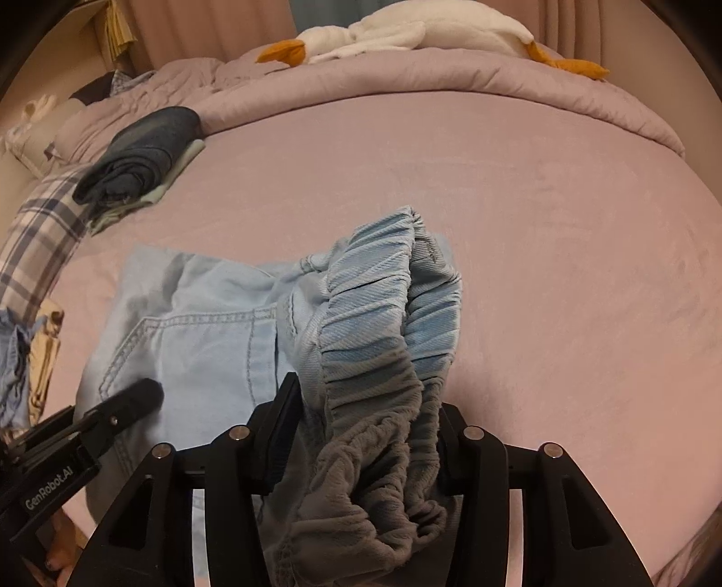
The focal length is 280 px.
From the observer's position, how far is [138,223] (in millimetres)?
305

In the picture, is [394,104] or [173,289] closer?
[173,289]

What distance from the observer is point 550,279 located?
0.501ft

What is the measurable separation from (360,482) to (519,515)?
8.0cm

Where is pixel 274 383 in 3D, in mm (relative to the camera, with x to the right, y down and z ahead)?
(-42, 36, 130)

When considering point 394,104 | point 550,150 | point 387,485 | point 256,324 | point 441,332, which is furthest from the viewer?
point 394,104

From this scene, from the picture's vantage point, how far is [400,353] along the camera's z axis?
89 mm

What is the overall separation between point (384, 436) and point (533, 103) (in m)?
0.589

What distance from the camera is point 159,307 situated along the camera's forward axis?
0.470 feet

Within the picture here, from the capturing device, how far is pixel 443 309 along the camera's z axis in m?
0.115

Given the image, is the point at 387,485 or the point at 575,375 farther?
the point at 575,375

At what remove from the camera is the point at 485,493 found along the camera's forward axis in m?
0.052

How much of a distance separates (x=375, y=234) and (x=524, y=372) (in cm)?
10.4

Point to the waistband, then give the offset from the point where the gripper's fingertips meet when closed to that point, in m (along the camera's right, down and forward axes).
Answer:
(382, 324), offset (0.006, -0.032, -0.039)

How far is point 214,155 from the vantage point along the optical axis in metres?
0.369

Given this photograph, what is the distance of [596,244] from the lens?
0.160m

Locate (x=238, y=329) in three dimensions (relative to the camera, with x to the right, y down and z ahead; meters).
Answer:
(-0.067, 0.011, 0.143)

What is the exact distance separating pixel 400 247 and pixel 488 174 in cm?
19.3
